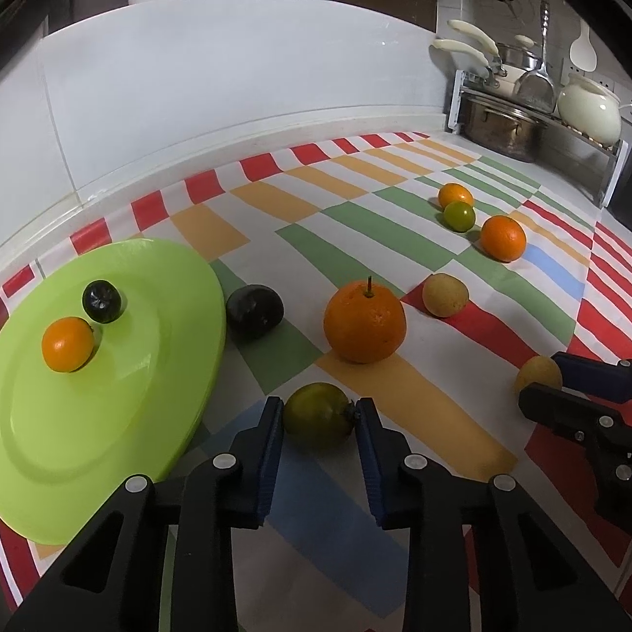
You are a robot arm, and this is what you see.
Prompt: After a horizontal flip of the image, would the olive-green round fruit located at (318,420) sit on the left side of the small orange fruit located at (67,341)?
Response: yes

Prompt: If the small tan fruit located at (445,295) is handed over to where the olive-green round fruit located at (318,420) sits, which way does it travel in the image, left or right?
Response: left

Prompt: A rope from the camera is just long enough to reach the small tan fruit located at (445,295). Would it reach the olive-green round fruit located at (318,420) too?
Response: yes

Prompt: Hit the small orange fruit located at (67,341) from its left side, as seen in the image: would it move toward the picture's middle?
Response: yes

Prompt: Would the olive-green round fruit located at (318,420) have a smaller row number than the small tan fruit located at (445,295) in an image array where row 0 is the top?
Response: no

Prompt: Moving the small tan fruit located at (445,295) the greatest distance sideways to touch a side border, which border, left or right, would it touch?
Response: left

